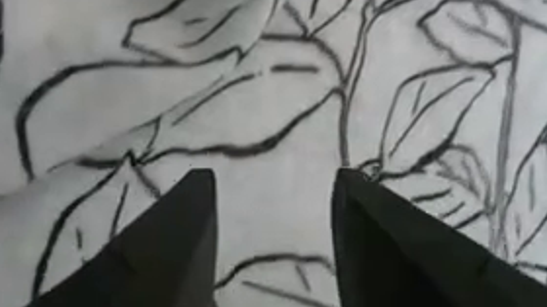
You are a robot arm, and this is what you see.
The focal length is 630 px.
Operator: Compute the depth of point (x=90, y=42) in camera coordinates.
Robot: around 0.124 m
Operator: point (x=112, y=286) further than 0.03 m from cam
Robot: yes
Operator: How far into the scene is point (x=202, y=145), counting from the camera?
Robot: around 0.141 m
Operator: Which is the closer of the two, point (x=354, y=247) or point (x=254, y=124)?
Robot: point (x=354, y=247)
